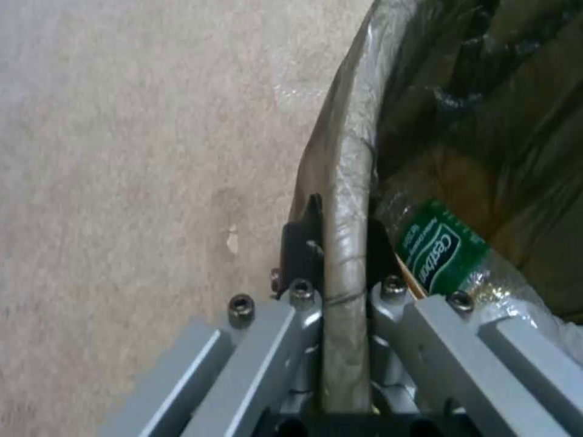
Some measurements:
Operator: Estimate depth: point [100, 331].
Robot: 36.6 cm
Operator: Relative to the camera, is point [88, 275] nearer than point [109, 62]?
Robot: yes
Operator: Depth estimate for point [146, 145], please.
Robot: 43.4 cm
